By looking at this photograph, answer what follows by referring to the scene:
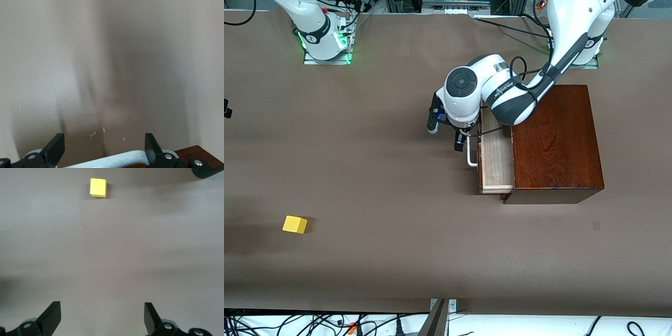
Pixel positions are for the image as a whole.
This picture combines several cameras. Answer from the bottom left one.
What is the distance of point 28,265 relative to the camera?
0.58 meters

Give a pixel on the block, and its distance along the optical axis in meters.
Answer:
[97, 187], 0.463 meters

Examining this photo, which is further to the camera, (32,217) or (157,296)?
(157,296)

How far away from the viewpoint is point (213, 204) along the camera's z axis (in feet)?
1.68

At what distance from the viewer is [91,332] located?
2.114ft

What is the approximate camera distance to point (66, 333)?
0.65 meters

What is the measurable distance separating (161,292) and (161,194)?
0.39 m

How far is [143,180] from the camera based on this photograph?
50.1 cm

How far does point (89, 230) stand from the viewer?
544 millimetres

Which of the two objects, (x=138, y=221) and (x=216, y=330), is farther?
(x=216, y=330)

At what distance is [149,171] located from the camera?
19.48 inches

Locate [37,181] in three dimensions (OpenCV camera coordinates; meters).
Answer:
(-0.266, -0.251, 0.510)

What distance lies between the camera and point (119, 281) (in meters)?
0.59

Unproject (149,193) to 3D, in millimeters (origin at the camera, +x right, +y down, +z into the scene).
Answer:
(134, -209, 510)

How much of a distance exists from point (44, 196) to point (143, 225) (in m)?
0.38

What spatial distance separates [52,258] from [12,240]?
17.1cm

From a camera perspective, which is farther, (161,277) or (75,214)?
(161,277)

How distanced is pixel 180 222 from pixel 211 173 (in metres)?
0.17
